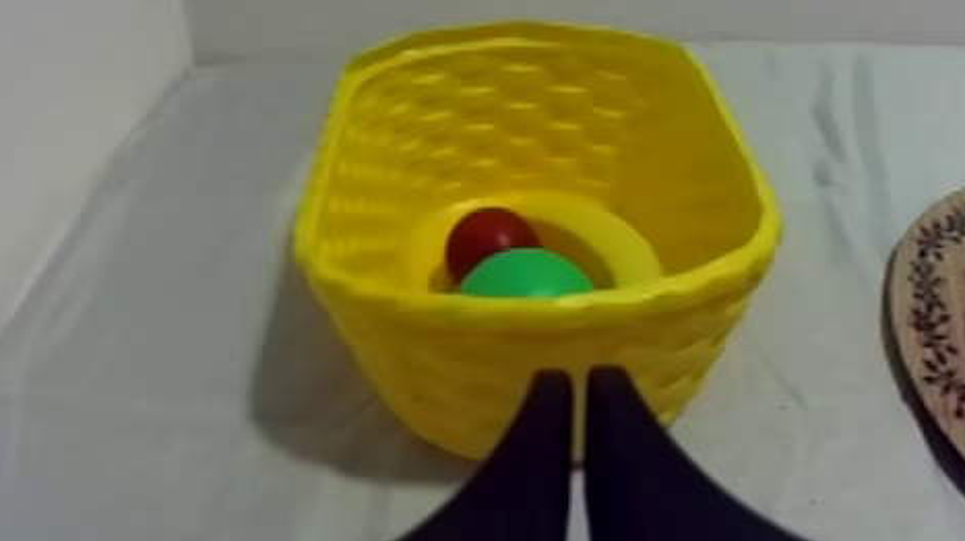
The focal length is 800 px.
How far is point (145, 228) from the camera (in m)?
0.506
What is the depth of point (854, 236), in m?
0.456
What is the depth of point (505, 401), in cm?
29.4
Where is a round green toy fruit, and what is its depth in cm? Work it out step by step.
Pixel: (527, 273)
Endpoints: (472, 272), (581, 272)
Apparent size = 581 - 472 = 109 px
True size ≈ 4.9 cm
Depth = focal length · true size / apparent size = 800 · 4.9 / 109 = 36.0 cm
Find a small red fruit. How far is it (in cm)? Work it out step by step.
Pixel: (490, 230)
Endpoints: (446, 254), (524, 221)
Apparent size = √((524 - 446)² + (254 - 221)²) = 85 px
True size ≈ 4.3 cm
Depth = focal length · true size / apparent size = 800 · 4.3 / 85 = 40.5 cm
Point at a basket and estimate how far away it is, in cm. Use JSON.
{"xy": [519, 114], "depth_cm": 46.6}
